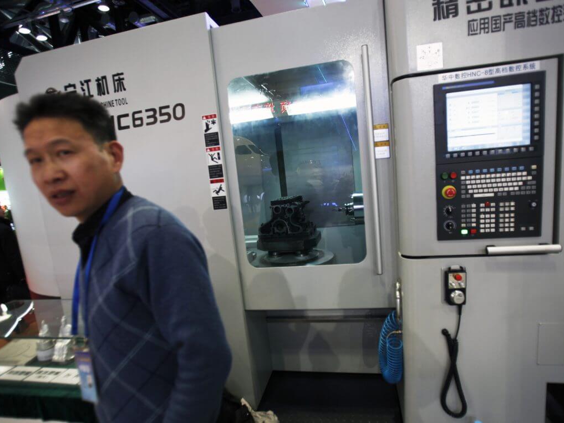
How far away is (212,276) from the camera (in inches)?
76.1

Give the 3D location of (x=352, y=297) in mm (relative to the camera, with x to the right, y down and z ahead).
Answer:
(416, 510, 1814)

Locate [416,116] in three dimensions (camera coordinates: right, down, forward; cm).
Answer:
(61, -43, 139)

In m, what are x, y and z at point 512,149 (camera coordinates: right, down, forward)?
(1.01, -0.27, 1.35)

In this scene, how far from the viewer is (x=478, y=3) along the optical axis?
1323 millimetres

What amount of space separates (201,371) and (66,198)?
1.85ft

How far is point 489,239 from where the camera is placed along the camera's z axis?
1.42 m

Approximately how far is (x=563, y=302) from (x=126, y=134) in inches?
98.5

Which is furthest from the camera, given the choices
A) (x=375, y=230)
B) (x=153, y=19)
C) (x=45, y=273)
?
(x=153, y=19)

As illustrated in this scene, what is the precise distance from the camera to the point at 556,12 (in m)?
1.29

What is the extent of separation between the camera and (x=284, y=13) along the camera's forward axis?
1662 millimetres

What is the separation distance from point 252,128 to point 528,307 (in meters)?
1.84

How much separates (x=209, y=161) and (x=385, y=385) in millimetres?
2019

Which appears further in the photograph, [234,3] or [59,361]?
[234,3]

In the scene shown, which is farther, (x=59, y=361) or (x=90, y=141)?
(x=59, y=361)

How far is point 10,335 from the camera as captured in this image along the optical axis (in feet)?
4.27

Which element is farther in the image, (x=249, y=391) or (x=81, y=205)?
(x=249, y=391)

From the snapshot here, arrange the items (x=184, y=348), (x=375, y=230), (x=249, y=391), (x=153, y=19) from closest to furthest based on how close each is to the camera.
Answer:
(x=184, y=348), (x=375, y=230), (x=249, y=391), (x=153, y=19)

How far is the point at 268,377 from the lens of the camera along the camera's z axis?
2378 millimetres

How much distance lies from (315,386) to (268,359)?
1.31 feet

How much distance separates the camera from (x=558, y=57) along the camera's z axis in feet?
4.30

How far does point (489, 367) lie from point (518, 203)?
806mm

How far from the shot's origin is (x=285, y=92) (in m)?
2.09
